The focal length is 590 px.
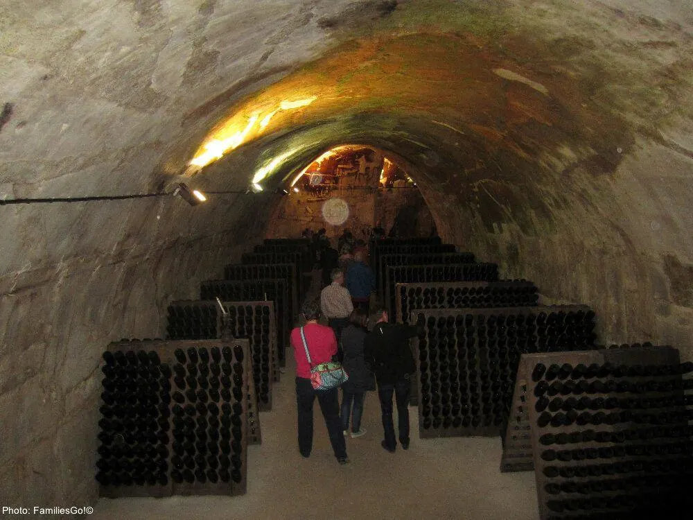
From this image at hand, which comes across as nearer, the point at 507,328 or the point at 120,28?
the point at 120,28

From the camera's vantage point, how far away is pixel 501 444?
5.30 meters

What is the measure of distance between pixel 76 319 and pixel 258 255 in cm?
711

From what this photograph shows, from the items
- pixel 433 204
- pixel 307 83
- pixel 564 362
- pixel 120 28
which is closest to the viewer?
pixel 120 28

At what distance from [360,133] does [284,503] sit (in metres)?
7.13

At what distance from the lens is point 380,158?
76.0 ft

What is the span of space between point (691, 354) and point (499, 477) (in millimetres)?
1716

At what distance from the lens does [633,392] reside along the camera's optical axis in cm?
403

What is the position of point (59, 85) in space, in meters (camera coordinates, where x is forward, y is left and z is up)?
(2.42, 1.17, 0.71)

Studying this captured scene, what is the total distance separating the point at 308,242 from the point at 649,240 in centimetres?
1073

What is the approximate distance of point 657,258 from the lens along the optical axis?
4703 millimetres

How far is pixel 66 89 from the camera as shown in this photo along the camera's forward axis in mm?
2477

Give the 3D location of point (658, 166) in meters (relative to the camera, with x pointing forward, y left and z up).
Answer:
(3.95, -2.09, 0.62)

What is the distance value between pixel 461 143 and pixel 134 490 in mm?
5737

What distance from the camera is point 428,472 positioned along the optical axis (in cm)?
482

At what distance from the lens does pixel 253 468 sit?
197 inches

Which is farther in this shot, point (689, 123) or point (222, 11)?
point (689, 123)

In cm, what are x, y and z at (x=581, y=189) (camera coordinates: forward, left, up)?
(549, -218, 65)

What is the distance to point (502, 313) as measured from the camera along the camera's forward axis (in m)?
5.57

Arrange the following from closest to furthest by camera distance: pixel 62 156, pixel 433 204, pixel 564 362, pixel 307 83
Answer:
pixel 62 156 < pixel 564 362 < pixel 307 83 < pixel 433 204

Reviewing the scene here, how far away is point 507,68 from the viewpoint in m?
4.18

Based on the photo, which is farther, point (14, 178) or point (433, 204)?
point (433, 204)

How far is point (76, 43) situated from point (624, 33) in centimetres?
252
